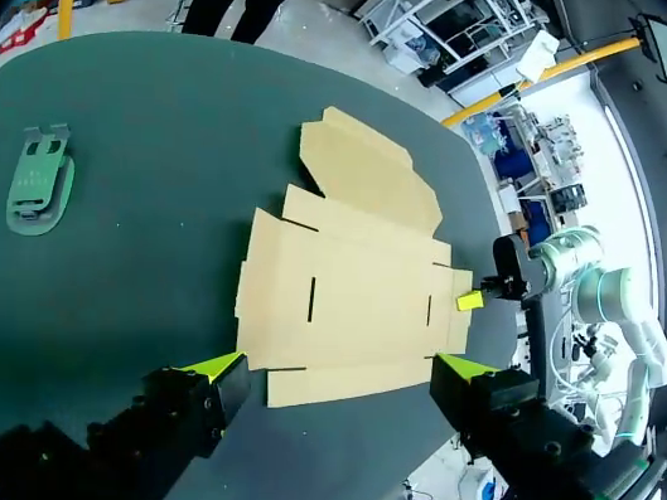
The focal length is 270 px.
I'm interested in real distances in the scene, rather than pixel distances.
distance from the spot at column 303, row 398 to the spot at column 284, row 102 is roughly 35.1 centimeters
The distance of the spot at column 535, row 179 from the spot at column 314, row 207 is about 442.4 centimeters.
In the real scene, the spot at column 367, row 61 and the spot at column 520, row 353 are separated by 310.2 centimeters, point to point.
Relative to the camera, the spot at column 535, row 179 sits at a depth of 317.9 centimeters.
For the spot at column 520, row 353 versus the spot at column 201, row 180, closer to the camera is the spot at column 201, row 180.
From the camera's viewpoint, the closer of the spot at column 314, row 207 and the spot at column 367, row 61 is the spot at column 314, row 207.
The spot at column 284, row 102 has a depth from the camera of 31.0 centimeters.
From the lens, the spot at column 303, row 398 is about 22.9 centimeters away.
